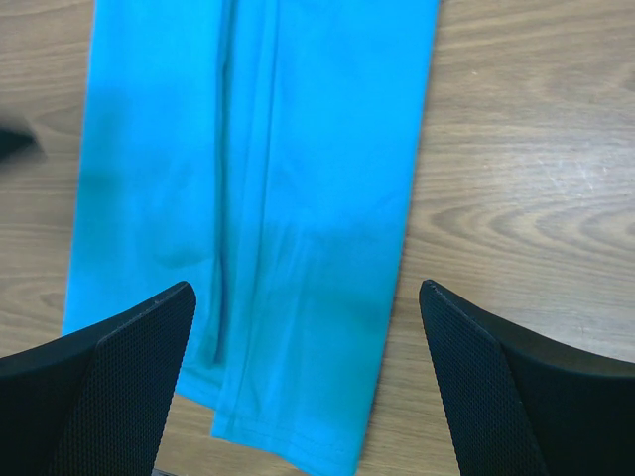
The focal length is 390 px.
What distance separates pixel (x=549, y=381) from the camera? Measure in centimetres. approx. 6.5 centimetres
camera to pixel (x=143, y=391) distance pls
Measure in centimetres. approx. 10.7 centimetres
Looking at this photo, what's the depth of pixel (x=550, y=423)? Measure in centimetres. approx. 6.5 centimetres
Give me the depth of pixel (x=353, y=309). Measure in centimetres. approx. 22.1 centimetres
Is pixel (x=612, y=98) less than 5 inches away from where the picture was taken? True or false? false
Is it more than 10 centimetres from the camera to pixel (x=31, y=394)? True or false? false
